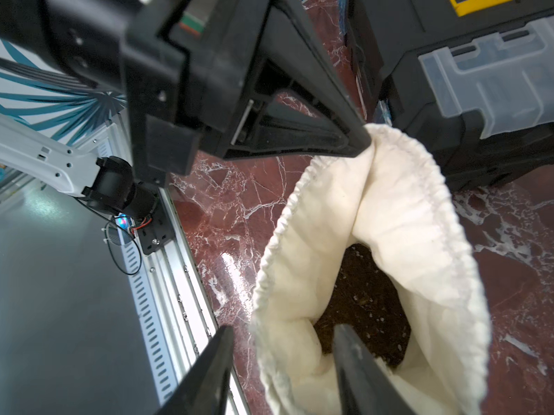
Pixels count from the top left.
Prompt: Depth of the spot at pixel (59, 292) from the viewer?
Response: Maybe 520 mm.

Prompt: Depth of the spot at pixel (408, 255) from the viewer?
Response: Maybe 132 mm.

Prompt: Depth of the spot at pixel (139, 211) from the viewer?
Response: Maybe 479 mm.

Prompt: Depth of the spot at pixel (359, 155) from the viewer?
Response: Maybe 137 mm.

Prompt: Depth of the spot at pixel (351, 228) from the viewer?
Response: Maybe 175 mm.

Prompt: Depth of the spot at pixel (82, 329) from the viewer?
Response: Maybe 477 mm.

